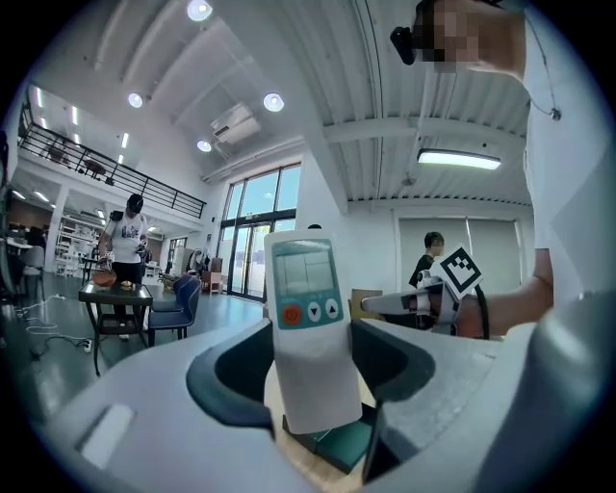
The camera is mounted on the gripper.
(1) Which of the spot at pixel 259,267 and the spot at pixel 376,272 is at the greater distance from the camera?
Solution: spot at pixel 259,267
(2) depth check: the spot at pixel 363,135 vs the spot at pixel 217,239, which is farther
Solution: spot at pixel 217,239
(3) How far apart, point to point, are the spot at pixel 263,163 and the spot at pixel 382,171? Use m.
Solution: 3.82
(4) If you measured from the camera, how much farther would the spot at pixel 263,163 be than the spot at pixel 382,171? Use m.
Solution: 2.24
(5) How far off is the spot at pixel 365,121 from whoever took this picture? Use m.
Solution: 1.18
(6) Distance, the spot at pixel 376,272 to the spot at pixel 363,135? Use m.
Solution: 2.36
